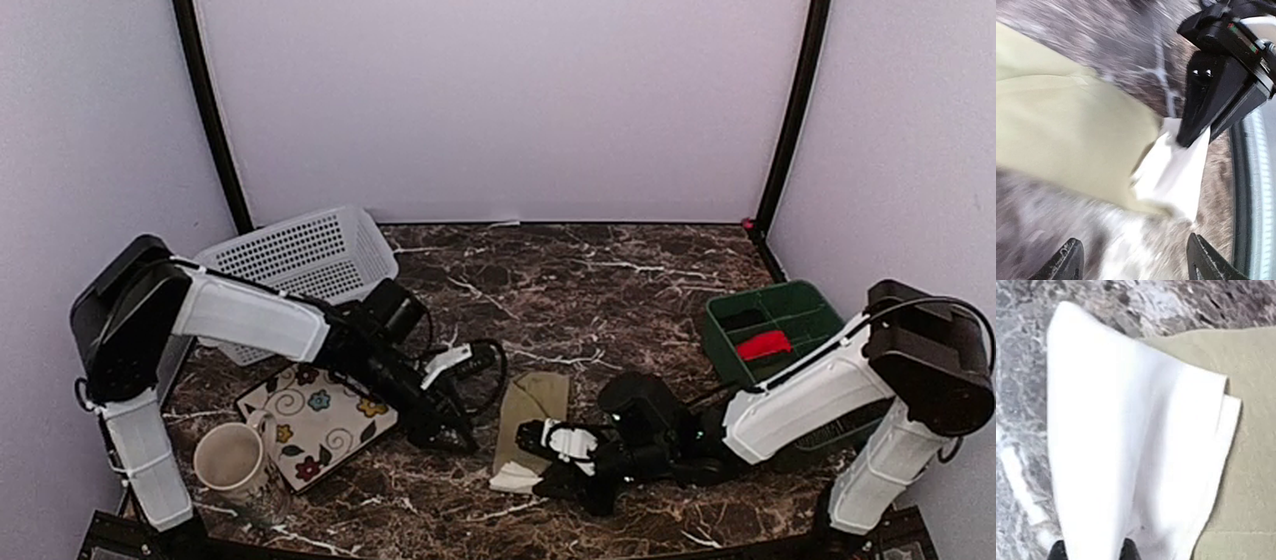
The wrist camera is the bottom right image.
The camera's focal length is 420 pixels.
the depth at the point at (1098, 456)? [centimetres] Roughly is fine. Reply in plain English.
The camera sees the point at (1098, 456) at a depth of 9cm.

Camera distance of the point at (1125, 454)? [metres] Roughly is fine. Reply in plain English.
Looking through the camera, the point at (1125, 454) is about 0.10m away.

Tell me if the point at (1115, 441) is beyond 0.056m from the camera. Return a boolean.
True

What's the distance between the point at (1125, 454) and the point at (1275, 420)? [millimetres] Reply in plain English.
The actual distance between the point at (1125, 454) and the point at (1275, 420) is close to 50mm.

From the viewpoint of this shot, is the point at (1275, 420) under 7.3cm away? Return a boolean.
False

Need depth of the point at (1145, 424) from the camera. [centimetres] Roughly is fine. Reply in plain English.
From the lens, the point at (1145, 424) is about 10cm away.

